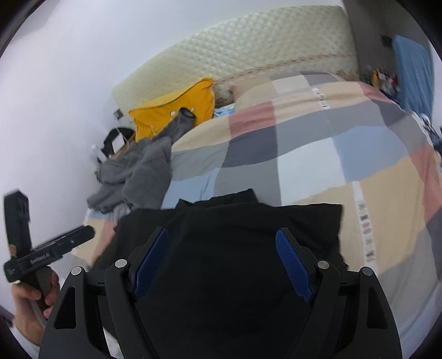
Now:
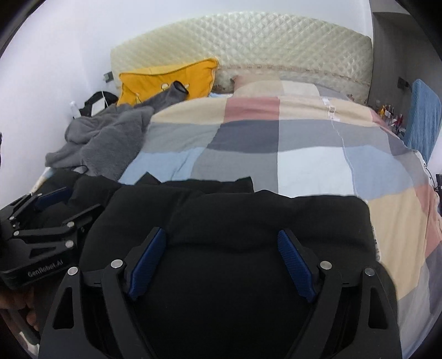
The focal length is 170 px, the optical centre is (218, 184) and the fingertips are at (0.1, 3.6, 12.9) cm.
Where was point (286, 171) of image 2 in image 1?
[286, 173]
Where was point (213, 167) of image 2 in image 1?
[229, 182]
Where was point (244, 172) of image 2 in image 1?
[253, 182]
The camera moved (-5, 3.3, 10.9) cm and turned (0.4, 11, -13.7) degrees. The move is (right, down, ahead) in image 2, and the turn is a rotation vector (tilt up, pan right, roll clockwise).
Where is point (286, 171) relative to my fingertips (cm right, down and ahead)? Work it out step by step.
In image 1: (286, 173)
Lens distortion: small
Corrected for the turn = (286, 173) rotated by (-0.4, -11, 13.7) degrees = (251, 187)
Disparity in x = 251 - 286 = -35 px
Pixels from centre = 251 - 218 = 33 px
Depth = (focal length * move right - pixels from centre * move ahead) / disparity = (170 * (-5) - 33 * 10.9) / (-35) = (-850 - 359.7) / (-35) = -1209.7 / (-35) = 34.6 cm
Right of the camera ≈ 14.7 cm
Down from the camera ≈ -2.7 cm
From the fingertips = (right, down, depth) - fingertips = (14.7, -2.7, 34.6) - (0.1, 3.6, 12.9) = (14.6, -6.3, 21.7) cm
If I closed now, would that point be between the fingertips? no
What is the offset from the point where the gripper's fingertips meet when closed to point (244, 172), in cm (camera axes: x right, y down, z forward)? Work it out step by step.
In image 1: (253, 182)
Lens distortion: small
Corrected for the turn = (253, 182) rotated by (-0.4, -11, 13.7) degrees = (220, 188)
Disparity in x = 220 - 244 = -24 px
Pixels from centre = 220 - 218 = 2 px
Depth = (focal length * move right - pixels from centre * move ahead) / disparity = (170 * (-5) - 2 * 10.9) / (-24) = (-850 - 21.8) / (-24) = -871.8 / (-24) = 36.3 cm
Right of the camera = (x - centre x) * depth / focal length = (244 - 218) * 36.3 / 170 = 5.6 cm
Down from the camera = (y - centre y) * depth / focal length = (172 - 184) * 36.3 / 170 = -2.6 cm
From the fingertips = (right, down, depth) - fingertips = (5.6, -2.6, 36.3) - (0.1, 3.6, 12.9) = (5.5, -6.2, 23.4) cm
If I closed now, would that point be between the fingertips? no
